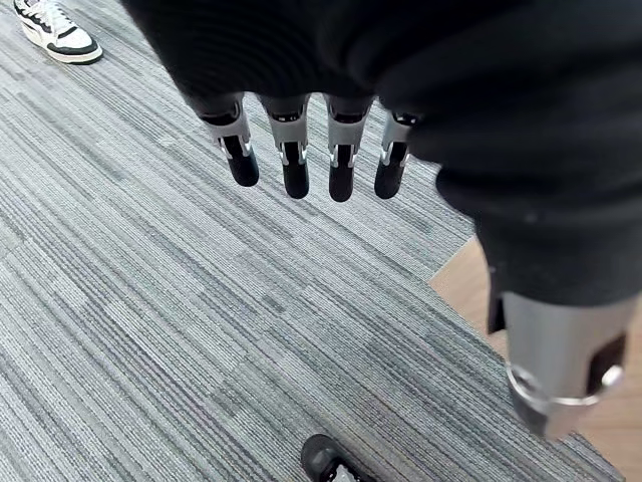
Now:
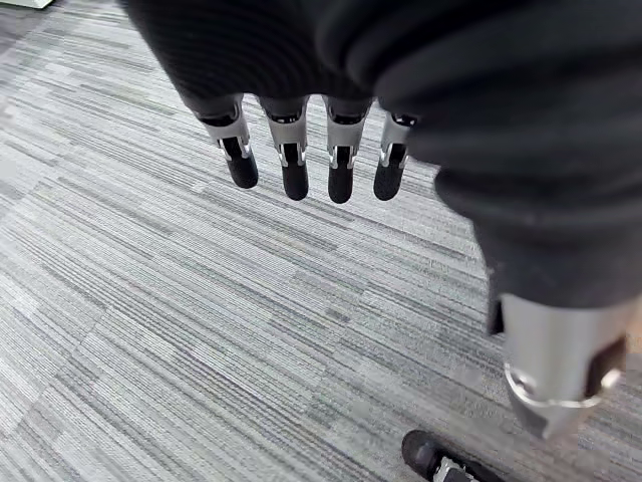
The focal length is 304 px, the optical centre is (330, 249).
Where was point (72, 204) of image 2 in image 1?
[23, 123]
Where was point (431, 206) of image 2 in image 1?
[394, 221]
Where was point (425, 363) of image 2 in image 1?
[348, 369]
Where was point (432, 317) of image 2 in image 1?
[366, 326]
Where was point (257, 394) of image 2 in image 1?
[164, 366]
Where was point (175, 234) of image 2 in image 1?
[125, 182]
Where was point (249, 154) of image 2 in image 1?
on the gripper
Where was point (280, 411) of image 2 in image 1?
[184, 388]
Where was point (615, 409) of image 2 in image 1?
[516, 451]
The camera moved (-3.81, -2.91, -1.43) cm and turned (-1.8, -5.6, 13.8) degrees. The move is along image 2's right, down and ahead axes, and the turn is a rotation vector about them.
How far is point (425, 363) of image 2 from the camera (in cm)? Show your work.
Same point in image 1: (348, 369)
Lens distortion: small
Without the rotation = (348, 369) rotated by (1.8, 5.6, -13.8) degrees = (405, 349)
Disparity in x = 405 - 425 = -20 px
Pixels from centre = 405 - 330 = 75 px
Depth = (focal length * move right - pixels from centre * move ahead) / disparity = (304 * (-3.81) - 75 * (-1.43)) / (-20) = (-1158.24 - (-107.25)) / (-20) = -1050.99 / (-20) = 52.5 cm
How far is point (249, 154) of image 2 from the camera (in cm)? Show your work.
Same point in image 1: it moves with the camera, so can't triangulate
Estimated depth: about 15.0 cm
